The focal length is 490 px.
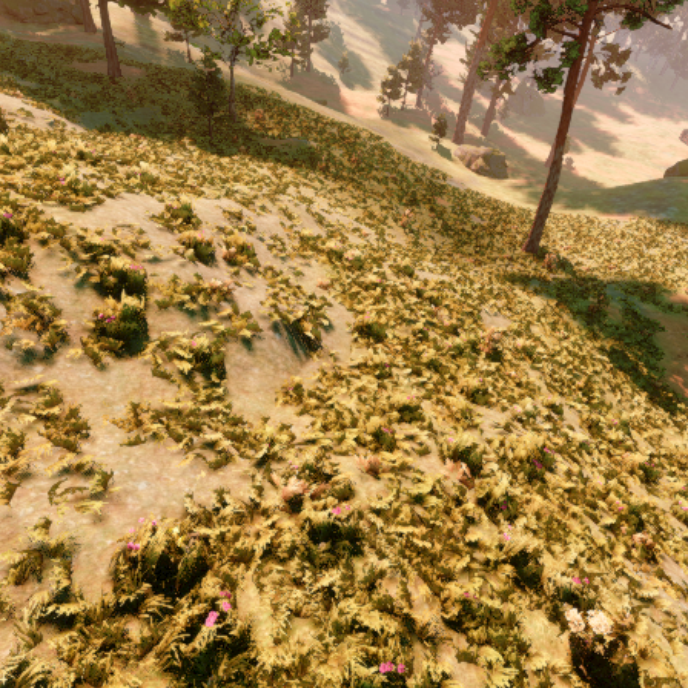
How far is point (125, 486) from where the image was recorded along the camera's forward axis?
5.29m

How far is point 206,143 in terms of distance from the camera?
72.1 feet

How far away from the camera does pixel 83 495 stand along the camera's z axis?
5.04 metres

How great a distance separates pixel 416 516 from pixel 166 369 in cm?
386

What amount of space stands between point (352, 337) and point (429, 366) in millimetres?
1802

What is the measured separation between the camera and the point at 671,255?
24.4 meters

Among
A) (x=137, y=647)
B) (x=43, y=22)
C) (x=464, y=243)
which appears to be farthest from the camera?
(x=43, y=22)

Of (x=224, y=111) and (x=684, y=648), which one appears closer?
(x=684, y=648)

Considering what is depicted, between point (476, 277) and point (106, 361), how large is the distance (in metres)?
14.0

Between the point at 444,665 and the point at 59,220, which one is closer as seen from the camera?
the point at 444,665

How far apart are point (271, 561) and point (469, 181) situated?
39586mm

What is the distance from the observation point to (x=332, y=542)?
547cm

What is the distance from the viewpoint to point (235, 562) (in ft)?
16.4

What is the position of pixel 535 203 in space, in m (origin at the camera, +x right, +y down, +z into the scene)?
(15.85, -11.65, 38.18)

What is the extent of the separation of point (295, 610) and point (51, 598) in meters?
1.93

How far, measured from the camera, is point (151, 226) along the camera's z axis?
9.62m

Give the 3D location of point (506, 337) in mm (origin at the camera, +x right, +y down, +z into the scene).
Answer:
(4676, -238, 13682)

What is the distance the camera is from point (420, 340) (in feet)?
38.0

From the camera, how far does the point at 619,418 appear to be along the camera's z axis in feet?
42.5

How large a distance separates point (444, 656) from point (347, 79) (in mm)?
79845

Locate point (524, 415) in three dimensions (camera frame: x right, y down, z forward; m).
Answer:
(3.64, 1.39, 9.67)

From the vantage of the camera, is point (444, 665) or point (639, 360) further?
point (639, 360)

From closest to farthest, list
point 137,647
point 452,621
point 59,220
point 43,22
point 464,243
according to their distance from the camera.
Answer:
point 137,647 < point 452,621 < point 59,220 < point 464,243 < point 43,22
